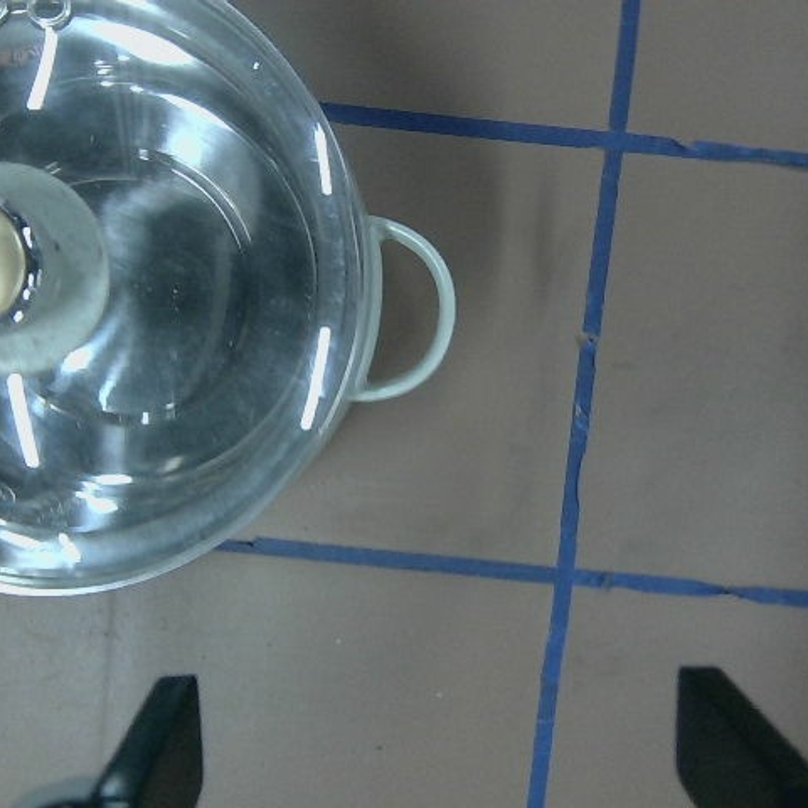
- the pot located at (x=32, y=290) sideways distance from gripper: Left by 11.4 cm
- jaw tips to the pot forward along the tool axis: 8.3 cm
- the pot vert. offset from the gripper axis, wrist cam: Up by 8.3 cm
